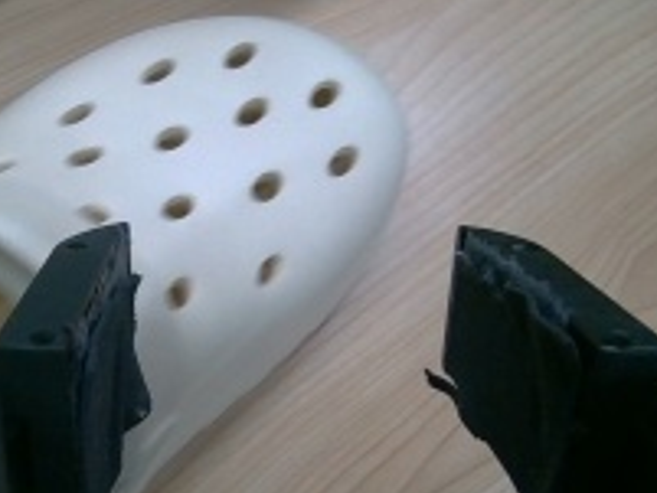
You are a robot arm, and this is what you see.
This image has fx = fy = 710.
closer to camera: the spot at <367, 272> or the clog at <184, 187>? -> clog at <184, 187>
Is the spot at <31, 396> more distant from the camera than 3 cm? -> Yes.
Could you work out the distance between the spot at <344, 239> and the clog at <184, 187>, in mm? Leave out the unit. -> 43
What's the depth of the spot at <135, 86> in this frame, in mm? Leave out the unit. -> 174
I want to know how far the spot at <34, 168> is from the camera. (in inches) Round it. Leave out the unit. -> 6
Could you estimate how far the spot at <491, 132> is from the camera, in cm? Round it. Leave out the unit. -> 28
